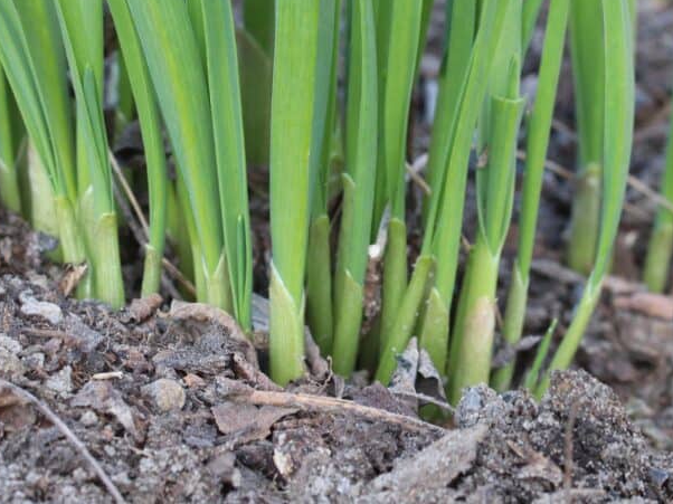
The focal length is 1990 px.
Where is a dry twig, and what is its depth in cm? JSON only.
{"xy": [333, 407], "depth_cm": 44.0}
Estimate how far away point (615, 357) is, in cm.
53.9
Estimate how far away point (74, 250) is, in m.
0.471
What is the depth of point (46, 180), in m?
0.475
